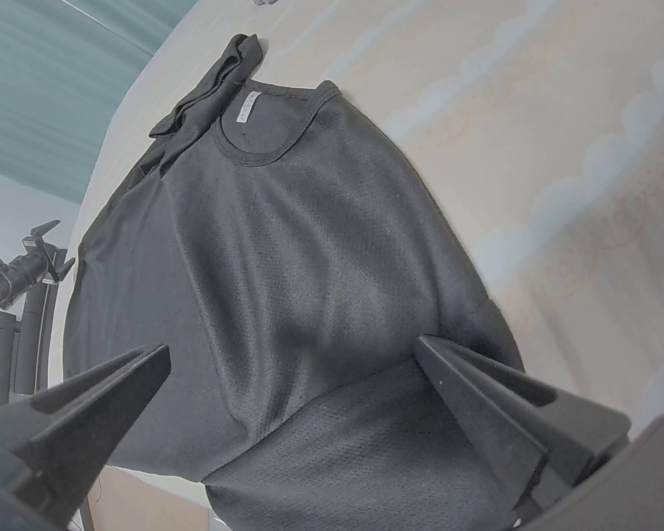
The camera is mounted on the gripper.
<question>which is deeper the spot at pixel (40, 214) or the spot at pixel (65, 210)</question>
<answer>The spot at pixel (65, 210)</answer>
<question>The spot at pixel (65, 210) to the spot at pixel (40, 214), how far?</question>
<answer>~0.239 m</answer>
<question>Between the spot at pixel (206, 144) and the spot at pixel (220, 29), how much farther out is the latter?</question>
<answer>~0.104 m</answer>
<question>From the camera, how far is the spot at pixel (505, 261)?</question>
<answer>~0.093 m</answer>
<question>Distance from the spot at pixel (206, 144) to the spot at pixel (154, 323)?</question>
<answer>~0.169 m</answer>
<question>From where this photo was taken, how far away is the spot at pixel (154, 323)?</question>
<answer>~0.198 m</answer>
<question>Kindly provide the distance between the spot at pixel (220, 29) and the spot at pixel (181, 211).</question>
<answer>~0.384 m</answer>
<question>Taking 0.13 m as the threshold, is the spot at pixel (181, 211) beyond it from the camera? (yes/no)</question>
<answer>Yes</answer>
